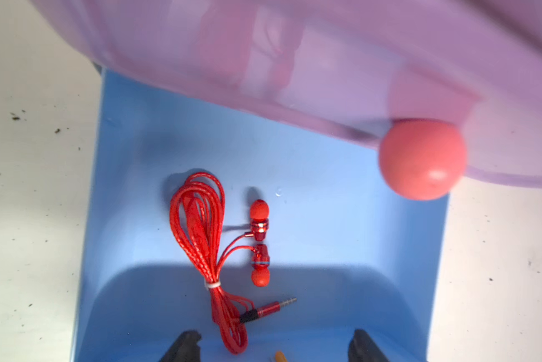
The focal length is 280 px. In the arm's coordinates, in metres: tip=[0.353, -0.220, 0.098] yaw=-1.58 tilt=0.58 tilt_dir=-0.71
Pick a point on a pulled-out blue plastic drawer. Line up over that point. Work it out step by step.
Pulled-out blue plastic drawer: pixel (413, 284)
Spot straight below the gripper: (225, 271)
Error right in the image: about 0.129 m
Error up in the image: about -0.019 m
Image right, in the arm's axes = (cos(yaw), sin(yaw)) = (cos(-1.58), sin(-1.58)) = (-0.009, -1.000)
Image up, in the arm's axes = (-sin(yaw), cos(yaw)) = (1.000, -0.009)
Move = error right * image right + error up * image up = 0.129 * (-0.009, -1.000) + (-0.019) * (1.000, -0.009) = (-0.020, -0.129) m
Goal = tip + move = (0.353, -0.220) + (-0.020, -0.129) = (0.333, -0.349) m
Distance to move = sqrt((-0.020)^2 + (-0.129)^2) = 0.131 m
Lined up to begin with (within 0.02 m)? 0.131 >= 0.02, so no
